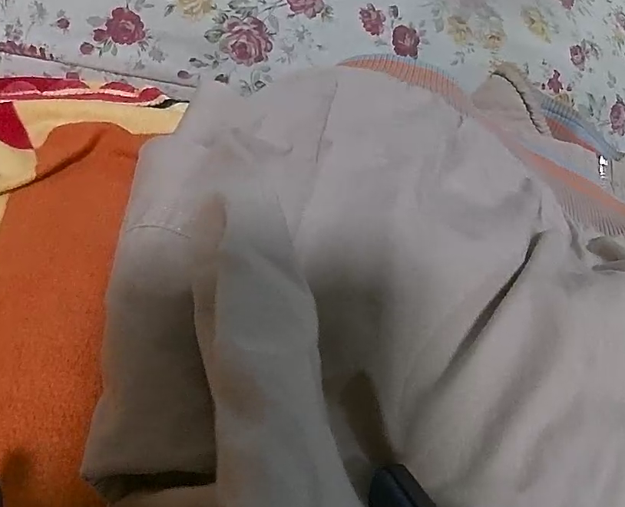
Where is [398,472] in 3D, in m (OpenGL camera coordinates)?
(0.021, -0.047, -0.097)

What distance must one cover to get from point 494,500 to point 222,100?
0.167m

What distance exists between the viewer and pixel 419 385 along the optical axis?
119 mm

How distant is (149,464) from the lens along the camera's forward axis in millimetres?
87

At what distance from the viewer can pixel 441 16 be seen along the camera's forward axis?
280 mm

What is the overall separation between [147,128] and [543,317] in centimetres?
20.3

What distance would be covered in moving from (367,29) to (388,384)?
23.7 cm

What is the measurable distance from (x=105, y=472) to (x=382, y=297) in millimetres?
84

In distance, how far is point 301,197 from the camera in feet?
0.476

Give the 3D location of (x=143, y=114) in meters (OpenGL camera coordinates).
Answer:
(-0.087, 0.078, -0.239)

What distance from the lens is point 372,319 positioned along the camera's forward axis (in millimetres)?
126

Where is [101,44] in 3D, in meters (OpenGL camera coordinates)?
(-0.122, 0.139, -0.259)

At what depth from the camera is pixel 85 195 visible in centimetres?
19.0

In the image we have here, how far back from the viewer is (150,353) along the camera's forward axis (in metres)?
0.101

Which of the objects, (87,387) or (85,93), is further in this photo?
(85,93)

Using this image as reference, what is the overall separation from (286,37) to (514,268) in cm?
20.3

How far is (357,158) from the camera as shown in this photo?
0.155 meters

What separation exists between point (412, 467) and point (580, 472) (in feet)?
0.156

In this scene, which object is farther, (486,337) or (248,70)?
(248,70)

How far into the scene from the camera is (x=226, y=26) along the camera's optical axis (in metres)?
0.266

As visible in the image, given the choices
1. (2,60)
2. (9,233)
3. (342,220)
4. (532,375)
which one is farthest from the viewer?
(2,60)

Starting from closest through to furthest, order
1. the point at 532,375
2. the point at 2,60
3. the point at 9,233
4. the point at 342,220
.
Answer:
the point at 532,375 → the point at 342,220 → the point at 9,233 → the point at 2,60
